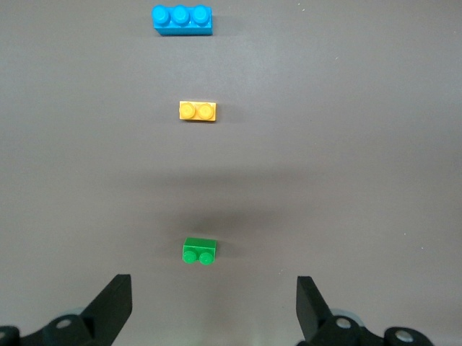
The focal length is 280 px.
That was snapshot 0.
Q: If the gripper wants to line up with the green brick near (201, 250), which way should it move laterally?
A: left
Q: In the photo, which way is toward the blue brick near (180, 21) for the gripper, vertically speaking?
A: up
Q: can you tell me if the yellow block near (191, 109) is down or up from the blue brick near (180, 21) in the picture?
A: down
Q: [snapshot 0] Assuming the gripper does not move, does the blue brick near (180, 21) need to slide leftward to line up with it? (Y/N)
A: N
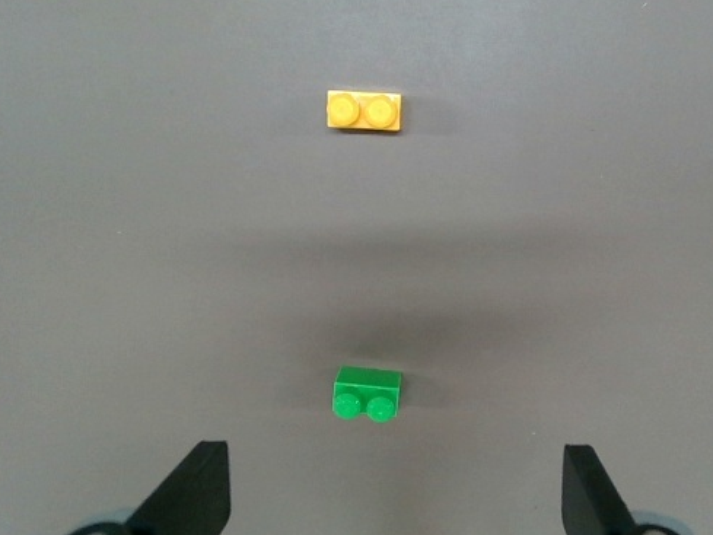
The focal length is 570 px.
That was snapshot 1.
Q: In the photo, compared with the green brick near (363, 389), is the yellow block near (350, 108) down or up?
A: up
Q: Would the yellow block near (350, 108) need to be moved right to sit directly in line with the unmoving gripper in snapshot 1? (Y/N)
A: Y
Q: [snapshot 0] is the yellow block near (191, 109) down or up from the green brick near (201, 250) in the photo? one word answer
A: up
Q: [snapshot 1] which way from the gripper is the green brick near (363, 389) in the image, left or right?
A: left
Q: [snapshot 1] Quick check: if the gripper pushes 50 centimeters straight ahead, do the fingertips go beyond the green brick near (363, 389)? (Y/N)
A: Y
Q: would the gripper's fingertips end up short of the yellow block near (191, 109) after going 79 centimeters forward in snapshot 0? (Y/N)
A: N
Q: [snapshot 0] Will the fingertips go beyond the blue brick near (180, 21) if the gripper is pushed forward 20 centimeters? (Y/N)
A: N
